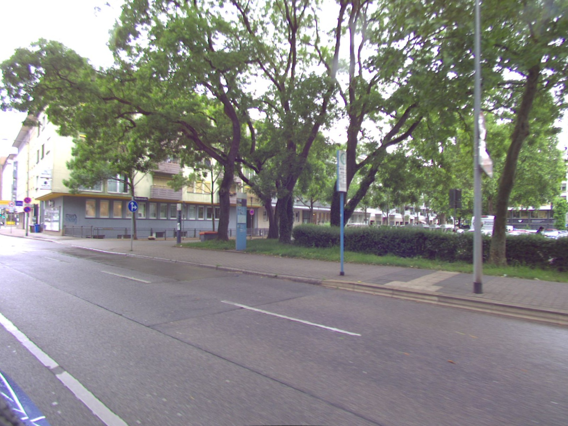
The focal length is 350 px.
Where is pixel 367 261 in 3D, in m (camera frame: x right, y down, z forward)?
(2.92, 1.62, 12.25)

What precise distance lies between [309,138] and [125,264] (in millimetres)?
10546

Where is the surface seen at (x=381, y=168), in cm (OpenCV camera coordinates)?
(614, -276, 2228)

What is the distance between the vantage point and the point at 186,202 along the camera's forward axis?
41872 mm

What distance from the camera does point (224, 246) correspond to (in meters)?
18.4

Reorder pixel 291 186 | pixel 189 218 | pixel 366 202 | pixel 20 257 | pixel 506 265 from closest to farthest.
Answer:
pixel 506 265
pixel 20 257
pixel 291 186
pixel 366 202
pixel 189 218

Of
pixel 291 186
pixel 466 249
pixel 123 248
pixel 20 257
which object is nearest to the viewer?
pixel 466 249

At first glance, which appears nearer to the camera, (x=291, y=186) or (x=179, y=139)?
(x=291, y=186)

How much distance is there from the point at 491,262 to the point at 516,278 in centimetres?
337

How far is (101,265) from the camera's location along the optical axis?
1278 centimetres

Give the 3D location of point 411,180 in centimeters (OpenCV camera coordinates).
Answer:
(785, -193, 2163)

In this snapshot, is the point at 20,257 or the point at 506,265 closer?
the point at 506,265

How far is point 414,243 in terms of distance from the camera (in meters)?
14.2

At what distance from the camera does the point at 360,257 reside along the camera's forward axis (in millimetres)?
13329

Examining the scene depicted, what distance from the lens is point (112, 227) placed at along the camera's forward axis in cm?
3620

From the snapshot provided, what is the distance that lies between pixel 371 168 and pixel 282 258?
10687mm

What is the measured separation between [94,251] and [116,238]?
11.3 meters

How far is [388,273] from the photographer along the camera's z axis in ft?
33.0

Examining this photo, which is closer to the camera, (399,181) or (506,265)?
(506,265)

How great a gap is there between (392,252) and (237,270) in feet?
22.1

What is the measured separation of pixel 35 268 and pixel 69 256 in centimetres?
503

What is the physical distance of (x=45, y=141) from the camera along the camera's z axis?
1397 inches

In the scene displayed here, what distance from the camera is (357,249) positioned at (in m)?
15.5
